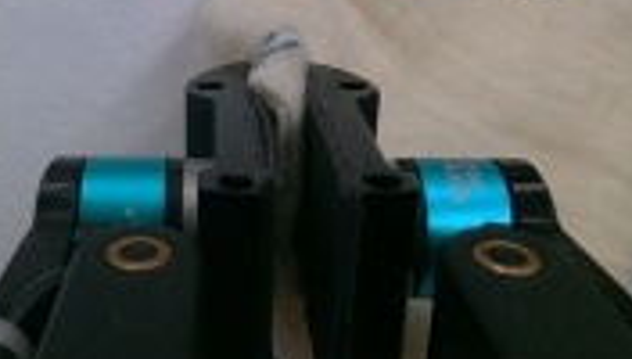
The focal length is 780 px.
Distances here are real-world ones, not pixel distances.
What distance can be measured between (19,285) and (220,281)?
0.066 ft

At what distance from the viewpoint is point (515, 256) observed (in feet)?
0.252

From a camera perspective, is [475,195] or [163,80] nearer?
[475,195]

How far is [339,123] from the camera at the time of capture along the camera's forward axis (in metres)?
0.089

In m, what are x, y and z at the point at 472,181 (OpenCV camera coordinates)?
(0.016, 0.000, 0.085)

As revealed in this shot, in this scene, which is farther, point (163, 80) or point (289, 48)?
point (163, 80)

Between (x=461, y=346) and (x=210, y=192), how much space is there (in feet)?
0.088

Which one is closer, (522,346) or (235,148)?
(522,346)

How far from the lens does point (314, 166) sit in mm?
90

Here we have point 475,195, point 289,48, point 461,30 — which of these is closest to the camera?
point 475,195

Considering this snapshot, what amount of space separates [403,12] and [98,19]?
2.11 inches

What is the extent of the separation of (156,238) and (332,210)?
2.0 centimetres

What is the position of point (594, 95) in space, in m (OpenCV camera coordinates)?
(0.041, -0.013, 0.123)

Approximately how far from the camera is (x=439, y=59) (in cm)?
12.1

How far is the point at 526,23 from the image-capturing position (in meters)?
0.129

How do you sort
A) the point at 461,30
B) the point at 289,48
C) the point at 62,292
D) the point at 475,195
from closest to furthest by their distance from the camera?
the point at 62,292
the point at 475,195
the point at 289,48
the point at 461,30

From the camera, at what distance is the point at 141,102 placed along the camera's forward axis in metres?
0.130

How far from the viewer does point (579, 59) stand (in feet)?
0.415

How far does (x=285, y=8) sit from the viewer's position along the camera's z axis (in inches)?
4.46

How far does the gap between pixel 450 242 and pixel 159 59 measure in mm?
75

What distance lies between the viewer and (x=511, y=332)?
0.217 ft

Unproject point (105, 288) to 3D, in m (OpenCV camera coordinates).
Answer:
(-0.018, 0.009, 0.065)
